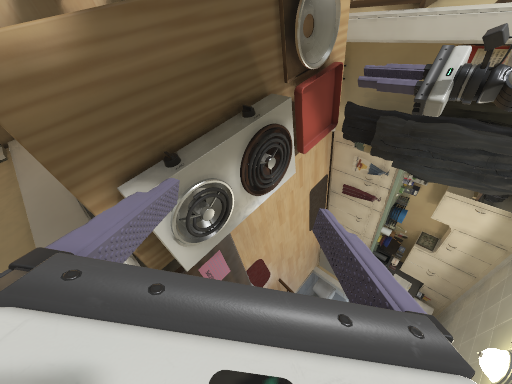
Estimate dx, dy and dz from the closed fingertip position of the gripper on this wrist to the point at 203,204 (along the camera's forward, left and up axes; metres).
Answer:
(0.281, 0.107, -0.014)

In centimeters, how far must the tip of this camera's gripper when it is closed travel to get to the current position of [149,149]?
29.9

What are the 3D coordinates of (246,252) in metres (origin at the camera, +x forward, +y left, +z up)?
(2.548, 0.108, -0.687)

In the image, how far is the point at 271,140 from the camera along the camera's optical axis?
1.731 feet

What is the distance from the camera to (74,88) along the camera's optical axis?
1.015 ft

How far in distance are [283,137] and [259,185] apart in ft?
0.437

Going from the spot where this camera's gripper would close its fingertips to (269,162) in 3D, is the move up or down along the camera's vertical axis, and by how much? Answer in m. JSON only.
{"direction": "up", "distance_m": 0.086}

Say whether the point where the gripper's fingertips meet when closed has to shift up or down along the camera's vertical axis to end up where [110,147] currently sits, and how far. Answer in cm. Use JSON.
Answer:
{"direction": "up", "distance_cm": 8.6}

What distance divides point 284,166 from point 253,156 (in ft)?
0.464

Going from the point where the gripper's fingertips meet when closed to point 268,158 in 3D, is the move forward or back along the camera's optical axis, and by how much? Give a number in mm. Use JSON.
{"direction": "forward", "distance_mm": 350}

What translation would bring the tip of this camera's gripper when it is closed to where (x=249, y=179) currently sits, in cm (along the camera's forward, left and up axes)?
(32.1, 0.8, 4.2)

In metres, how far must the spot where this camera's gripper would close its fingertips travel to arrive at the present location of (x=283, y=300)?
0.138

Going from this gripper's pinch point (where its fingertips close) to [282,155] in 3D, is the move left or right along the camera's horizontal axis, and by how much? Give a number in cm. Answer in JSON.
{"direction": "right", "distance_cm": 7.6}

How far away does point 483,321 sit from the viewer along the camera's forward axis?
7.470ft

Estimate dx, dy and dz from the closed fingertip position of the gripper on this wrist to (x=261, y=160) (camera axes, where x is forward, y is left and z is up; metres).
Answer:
(0.358, -0.021, 0.092)

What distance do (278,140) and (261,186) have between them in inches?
4.78

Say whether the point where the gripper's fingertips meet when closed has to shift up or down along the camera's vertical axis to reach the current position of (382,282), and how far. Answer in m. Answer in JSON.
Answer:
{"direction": "down", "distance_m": 0.033}

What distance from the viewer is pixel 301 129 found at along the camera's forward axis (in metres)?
0.714

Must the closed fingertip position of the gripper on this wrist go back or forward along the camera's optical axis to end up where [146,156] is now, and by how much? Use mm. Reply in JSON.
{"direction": "forward", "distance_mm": 211}

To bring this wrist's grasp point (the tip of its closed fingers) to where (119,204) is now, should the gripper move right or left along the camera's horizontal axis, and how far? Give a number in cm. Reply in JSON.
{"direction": "left", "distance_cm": 7.3}
